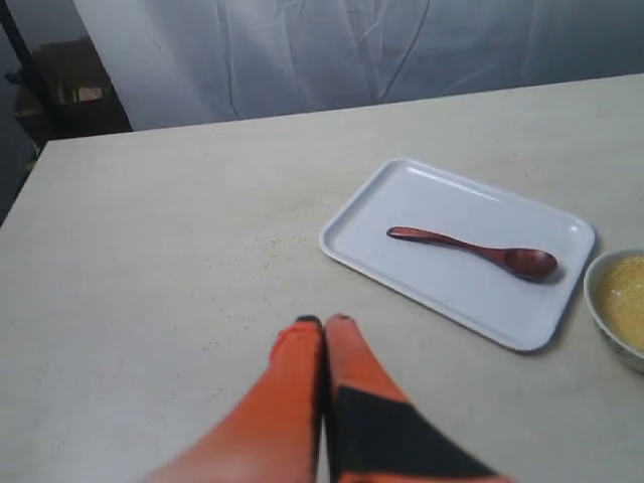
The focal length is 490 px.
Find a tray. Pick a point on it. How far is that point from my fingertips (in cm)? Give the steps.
Where the fingertips would meet: at (327, 351), depth ≈ 12.0 cm
Tray: at (513, 311), depth ≈ 48.9 cm
Forward = object depth − fingertip depth = 48.9 − 12.0 = 36.9 cm
Right of the fingertips ≈ 18.8 cm
Down from the fingertips ≈ 5.9 cm
Distance = √(forward² + right² + down²) = √(36.9² + 18.8² + 5.9²) = 41.8 cm
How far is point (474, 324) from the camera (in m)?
0.478
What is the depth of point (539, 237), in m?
0.548
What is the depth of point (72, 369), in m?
0.500
